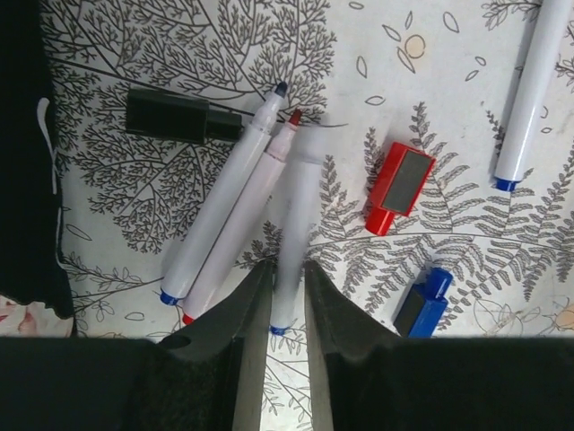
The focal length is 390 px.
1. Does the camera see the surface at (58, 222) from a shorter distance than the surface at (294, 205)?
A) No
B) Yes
B
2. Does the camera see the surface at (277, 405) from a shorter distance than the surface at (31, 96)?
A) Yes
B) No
B
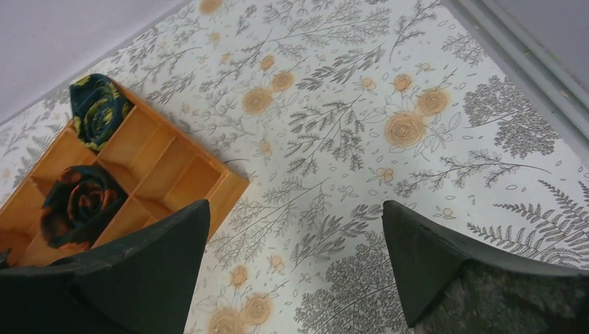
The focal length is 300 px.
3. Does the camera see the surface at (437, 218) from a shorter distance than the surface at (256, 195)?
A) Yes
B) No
A
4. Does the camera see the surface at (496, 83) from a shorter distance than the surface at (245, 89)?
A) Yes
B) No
A
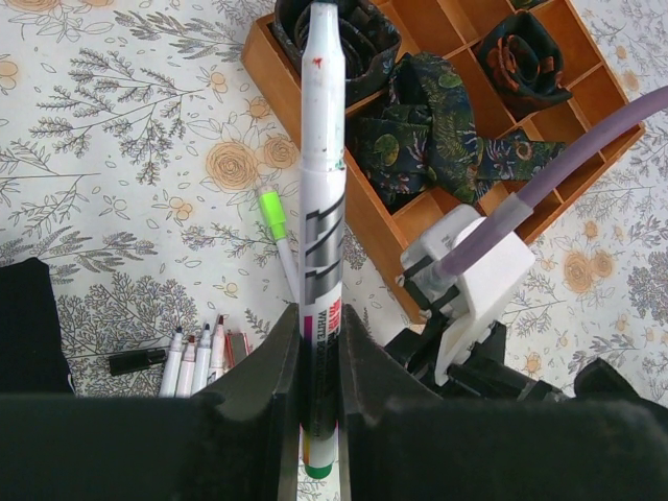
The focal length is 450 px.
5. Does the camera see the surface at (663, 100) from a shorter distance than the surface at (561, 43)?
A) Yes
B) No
A
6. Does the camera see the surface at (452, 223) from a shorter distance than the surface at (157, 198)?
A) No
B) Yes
B
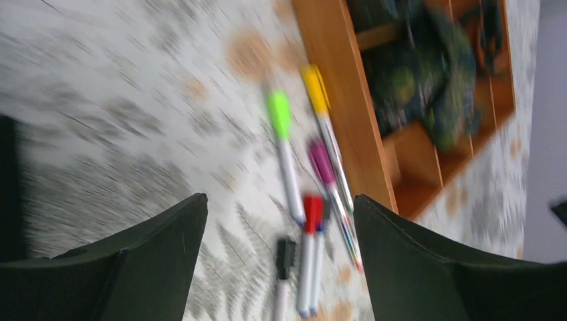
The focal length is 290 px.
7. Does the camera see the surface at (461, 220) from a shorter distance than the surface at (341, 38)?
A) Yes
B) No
B
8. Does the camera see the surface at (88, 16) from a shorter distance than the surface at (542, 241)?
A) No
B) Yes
B
